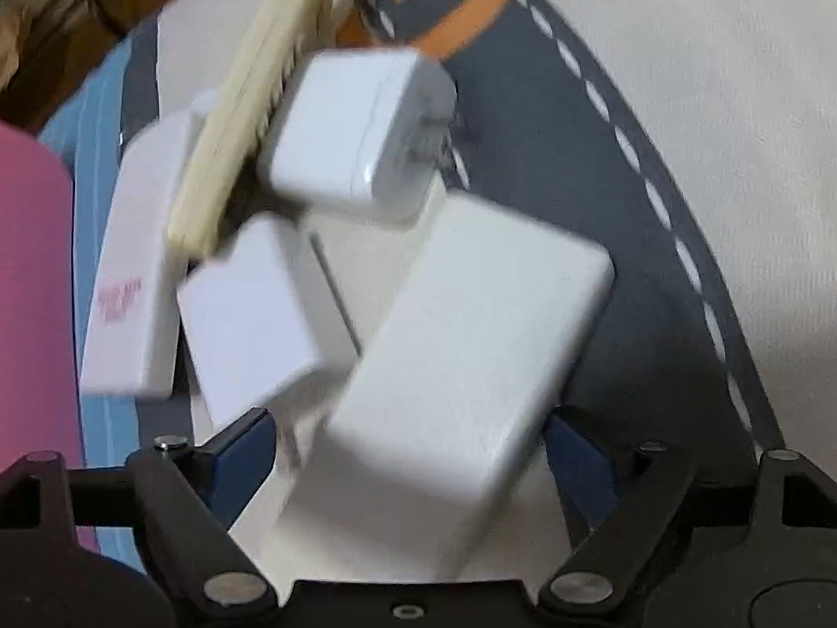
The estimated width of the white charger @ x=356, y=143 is 5.2 cm.
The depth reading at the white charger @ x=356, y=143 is 16.4 cm.
